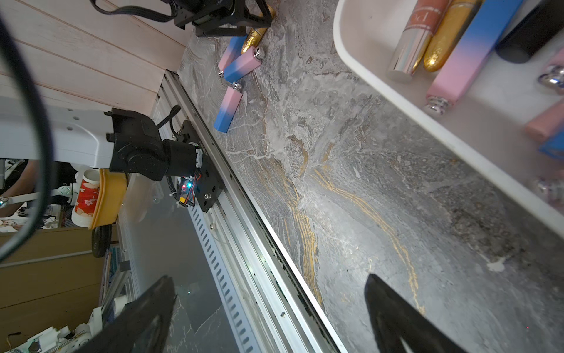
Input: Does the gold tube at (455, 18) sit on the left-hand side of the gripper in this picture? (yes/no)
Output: No
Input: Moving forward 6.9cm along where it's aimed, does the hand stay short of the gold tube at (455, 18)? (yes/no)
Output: Yes
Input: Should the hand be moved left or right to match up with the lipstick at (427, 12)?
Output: Right
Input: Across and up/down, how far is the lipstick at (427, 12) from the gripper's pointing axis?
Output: Right 12cm, up 12cm
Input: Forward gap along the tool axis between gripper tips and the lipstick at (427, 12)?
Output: Approximately 13cm
